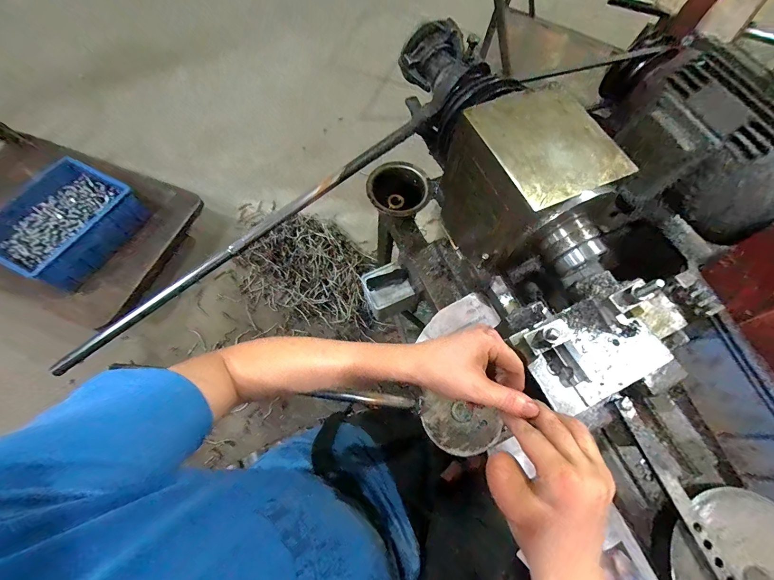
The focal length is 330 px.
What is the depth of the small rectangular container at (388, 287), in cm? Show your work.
Opposite edges: (379, 267), (396, 314)
Physical span ≈ 10.8 cm
Span in the image = sqrt((396 - 379)^2 + (314 - 267)^2) = 50 px
Depth = focal length * physical span / span in the image = 330 * 10.8 / 50 = 71.3 cm
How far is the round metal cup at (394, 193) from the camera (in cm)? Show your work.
Opposite edges: (365, 189), (432, 189)
Physical span ≈ 14.0 cm
Span in the image = 432 - 365 = 67 px
Depth = focal length * physical span / span in the image = 330 * 14.0 / 67 = 69.0 cm
